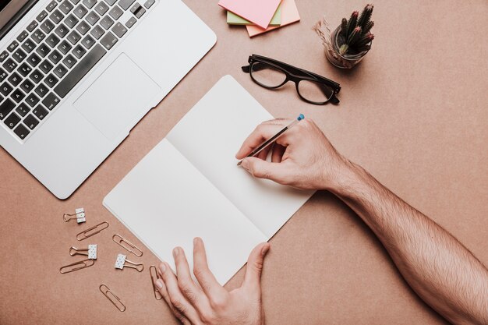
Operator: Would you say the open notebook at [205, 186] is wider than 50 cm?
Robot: No.
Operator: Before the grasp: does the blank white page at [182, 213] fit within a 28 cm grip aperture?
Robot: Yes.
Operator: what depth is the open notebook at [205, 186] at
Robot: Approx. 79.9 cm.
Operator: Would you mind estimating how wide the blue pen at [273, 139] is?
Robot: Approx. 0.7 cm.
